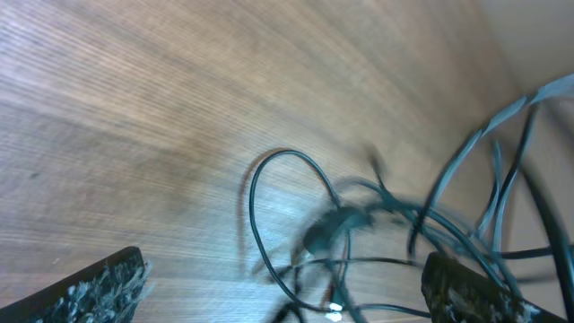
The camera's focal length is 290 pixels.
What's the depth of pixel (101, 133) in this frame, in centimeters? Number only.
15.8

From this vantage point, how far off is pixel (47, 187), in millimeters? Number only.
145

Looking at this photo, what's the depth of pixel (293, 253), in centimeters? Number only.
25.2

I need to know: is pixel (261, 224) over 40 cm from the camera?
no

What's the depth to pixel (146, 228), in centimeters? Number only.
17.6

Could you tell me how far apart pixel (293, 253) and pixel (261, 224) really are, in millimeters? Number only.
46

